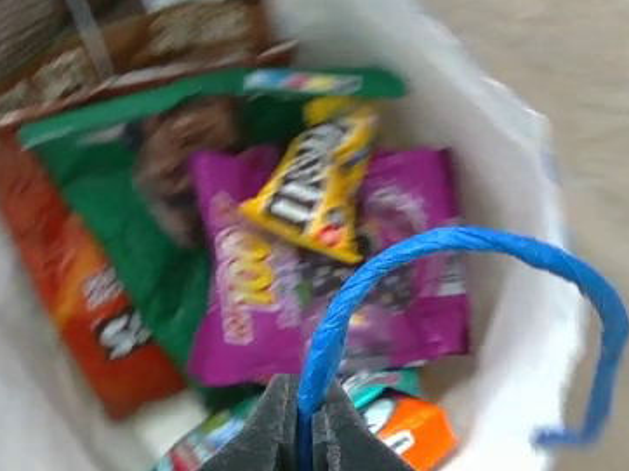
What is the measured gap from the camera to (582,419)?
1.323 ft

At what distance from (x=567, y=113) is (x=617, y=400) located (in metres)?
0.211

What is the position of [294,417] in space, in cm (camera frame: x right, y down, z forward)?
(-0.4, 3.2, 11.8)

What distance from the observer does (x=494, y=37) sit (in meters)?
0.557

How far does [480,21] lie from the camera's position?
0.570 metres

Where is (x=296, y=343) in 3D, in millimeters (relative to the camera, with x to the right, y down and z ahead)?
(-10, 59, 369)

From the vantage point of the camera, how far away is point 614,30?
51.7cm

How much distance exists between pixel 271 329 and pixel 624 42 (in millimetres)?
342

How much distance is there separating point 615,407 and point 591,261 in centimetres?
9.7

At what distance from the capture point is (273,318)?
1.211 feet

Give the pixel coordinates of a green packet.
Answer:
[117,219]

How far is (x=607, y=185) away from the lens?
46.5 cm

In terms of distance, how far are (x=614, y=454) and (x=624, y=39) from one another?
0.982 ft

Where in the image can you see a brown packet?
[92,9]

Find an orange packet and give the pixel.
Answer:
(75,287)

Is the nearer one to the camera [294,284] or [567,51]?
[294,284]

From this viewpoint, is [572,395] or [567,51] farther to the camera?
[567,51]

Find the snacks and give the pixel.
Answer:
(334, 278)

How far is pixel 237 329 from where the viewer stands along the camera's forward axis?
1.203ft

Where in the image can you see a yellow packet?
(308, 183)

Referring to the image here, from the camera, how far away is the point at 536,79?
20.65 inches

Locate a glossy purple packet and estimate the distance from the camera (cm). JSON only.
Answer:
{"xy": [266, 306], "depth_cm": 37.0}
